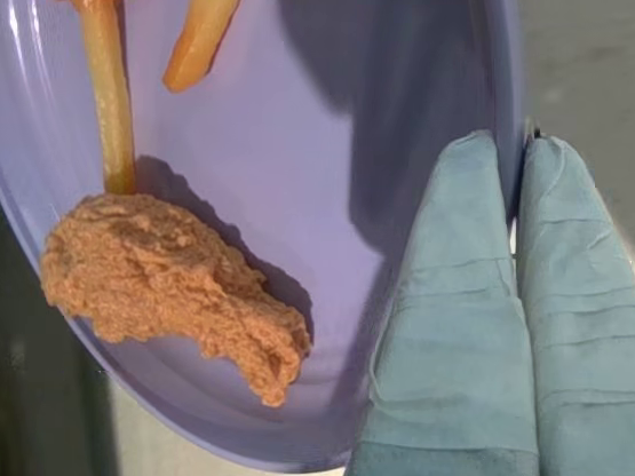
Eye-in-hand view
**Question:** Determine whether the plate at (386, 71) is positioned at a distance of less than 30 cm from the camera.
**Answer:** yes

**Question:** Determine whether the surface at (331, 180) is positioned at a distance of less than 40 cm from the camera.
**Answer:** yes

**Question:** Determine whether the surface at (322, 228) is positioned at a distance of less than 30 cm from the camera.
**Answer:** yes

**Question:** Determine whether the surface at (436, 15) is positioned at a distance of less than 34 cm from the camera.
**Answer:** yes

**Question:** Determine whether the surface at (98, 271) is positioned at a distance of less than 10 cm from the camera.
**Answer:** no

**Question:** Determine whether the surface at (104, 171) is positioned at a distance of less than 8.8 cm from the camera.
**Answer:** no

